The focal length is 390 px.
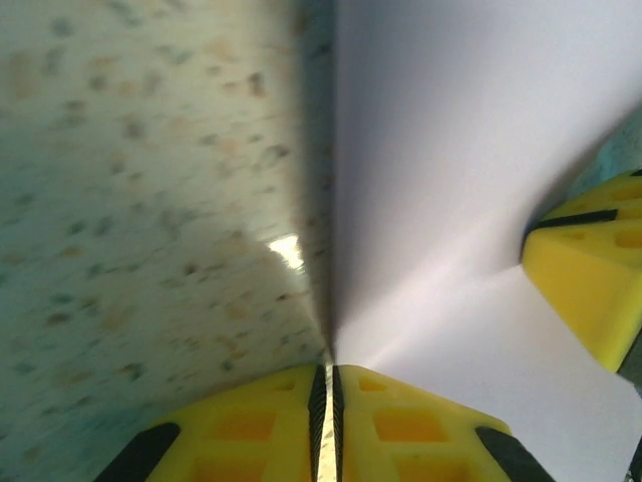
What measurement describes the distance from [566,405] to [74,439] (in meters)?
0.231

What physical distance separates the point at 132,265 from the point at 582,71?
128mm

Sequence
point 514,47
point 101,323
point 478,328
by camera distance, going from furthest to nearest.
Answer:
point 478,328
point 514,47
point 101,323

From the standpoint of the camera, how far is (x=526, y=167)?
11.2 centimetres

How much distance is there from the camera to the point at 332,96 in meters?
0.071

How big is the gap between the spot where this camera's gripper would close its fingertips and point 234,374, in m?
0.025

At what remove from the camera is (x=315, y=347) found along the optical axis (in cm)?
8.9

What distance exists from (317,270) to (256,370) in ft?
0.081

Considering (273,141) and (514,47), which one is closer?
(273,141)

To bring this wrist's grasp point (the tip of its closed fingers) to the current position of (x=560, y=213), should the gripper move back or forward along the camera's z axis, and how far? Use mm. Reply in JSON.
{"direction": "forward", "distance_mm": 30}

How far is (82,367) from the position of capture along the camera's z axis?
0.205 ft

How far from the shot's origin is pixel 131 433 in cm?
7.1

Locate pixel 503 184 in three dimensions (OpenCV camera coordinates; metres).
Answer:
(0.051, -0.016, 0.108)

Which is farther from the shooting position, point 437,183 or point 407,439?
point 437,183

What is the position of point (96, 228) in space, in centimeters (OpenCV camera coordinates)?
(-3.3, -0.2, 5.7)

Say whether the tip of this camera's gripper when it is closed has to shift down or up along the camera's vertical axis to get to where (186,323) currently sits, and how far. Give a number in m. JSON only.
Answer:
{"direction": "up", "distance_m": 0.019}

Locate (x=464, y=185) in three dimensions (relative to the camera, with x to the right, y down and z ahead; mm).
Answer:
(36, -14, 98)

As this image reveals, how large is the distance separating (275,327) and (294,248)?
0.017 m

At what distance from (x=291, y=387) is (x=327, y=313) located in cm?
1.8

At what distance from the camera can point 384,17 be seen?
0.229 ft

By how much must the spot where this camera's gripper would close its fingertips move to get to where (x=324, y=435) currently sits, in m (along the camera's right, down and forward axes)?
(0.000, 0.018, 0.010)

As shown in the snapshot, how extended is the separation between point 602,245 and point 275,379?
0.296 feet

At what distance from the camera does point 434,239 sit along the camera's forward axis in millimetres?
99

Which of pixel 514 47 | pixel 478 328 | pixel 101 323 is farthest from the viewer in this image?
pixel 478 328

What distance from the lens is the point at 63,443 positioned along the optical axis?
6.5 cm

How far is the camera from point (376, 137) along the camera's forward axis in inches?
3.06

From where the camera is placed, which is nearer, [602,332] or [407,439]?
[407,439]
